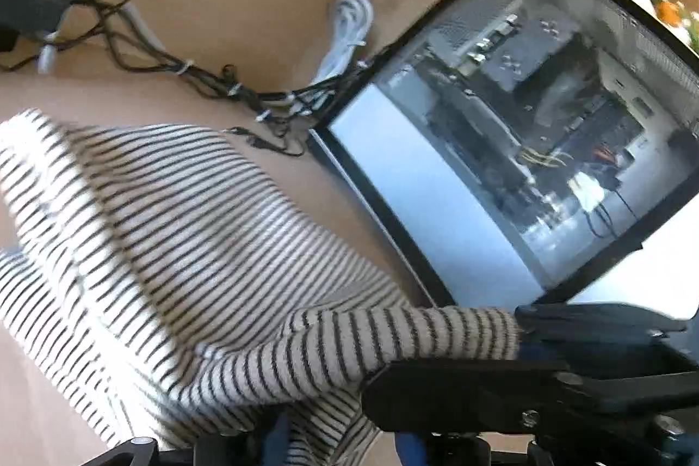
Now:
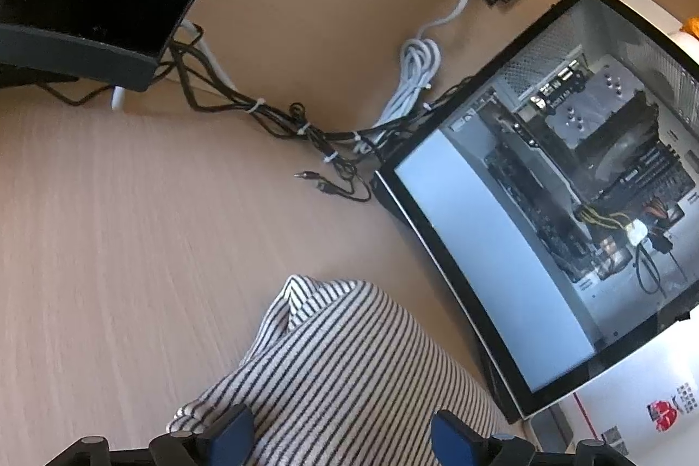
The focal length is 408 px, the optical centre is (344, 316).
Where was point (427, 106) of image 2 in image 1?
[362, 64]
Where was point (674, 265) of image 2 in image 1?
[624, 204]
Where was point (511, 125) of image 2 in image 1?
[447, 77]
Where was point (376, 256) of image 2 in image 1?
[309, 209]
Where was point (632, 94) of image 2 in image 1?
[569, 36]
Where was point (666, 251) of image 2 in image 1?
[614, 189]
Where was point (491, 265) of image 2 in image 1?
[431, 215]
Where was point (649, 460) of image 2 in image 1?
hidden
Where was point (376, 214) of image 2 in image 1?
[311, 170]
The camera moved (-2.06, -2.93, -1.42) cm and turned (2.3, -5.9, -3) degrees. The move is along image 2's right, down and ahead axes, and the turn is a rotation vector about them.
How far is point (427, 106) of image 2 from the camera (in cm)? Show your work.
In image 1: (362, 64)
Lens distortion: too large to triangulate
Depth ≈ 47.4 cm
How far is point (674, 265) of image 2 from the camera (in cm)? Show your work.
In image 1: (624, 204)
Lens distortion: too large to triangulate
Depth ≈ 29.3 cm
